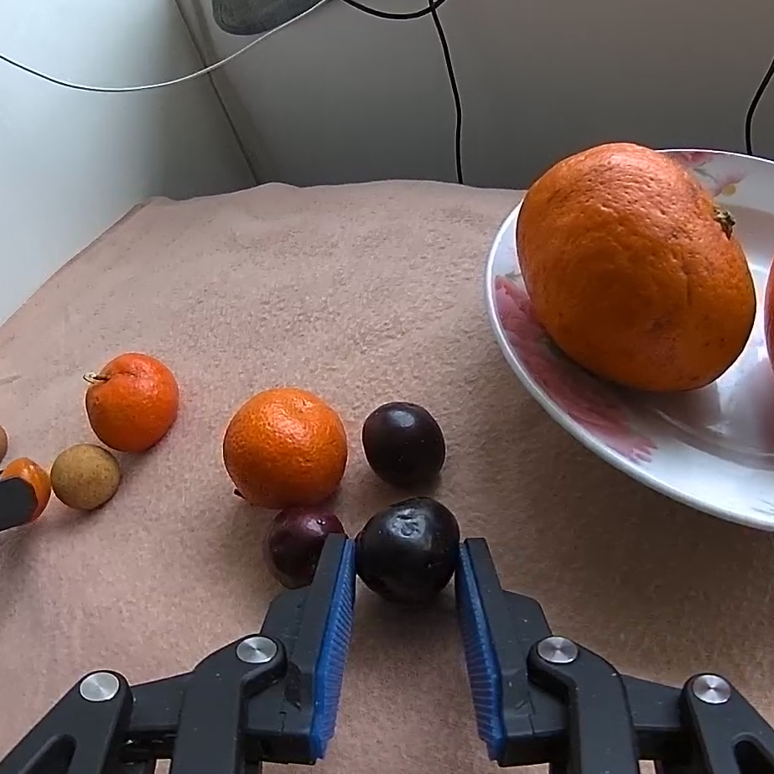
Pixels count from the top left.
Q1. Straight-line distance, the dark plum located at x=407, y=544 to the flowered plate located at x=729, y=449? A rough figure will do.
A1. 9 centimetres

Q2. Edge to edge, how wide is the dark plum located at x=407, y=544? A rough figure will do.
A2. 2 centimetres

Q3. What's the range from the camera to the dark plum located at x=407, y=544? A rough figure will do.
A3. 11 centimetres

Q4. how far away is the flowered plate located at x=729, y=449 from the camera in this shot
A rough figure will do.
A4. 12 centimetres

